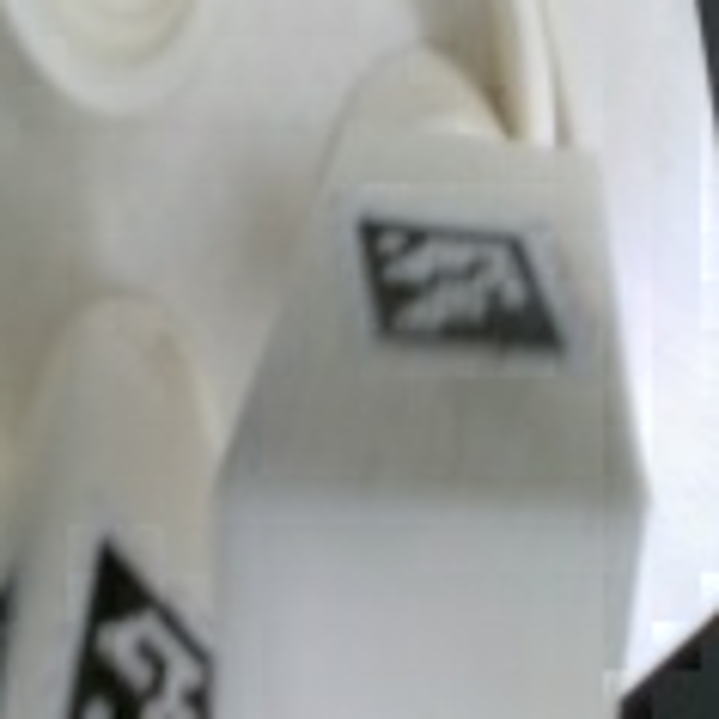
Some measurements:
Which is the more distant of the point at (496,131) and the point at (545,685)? the point at (496,131)
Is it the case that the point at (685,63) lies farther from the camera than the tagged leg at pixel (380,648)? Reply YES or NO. YES
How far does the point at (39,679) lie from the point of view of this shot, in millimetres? 113 millimetres
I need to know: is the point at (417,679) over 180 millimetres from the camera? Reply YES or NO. NO
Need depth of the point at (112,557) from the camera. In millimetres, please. 128 millimetres
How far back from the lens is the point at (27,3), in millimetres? 132 millimetres
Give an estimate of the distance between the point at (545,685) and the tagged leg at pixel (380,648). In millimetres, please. 15 millimetres
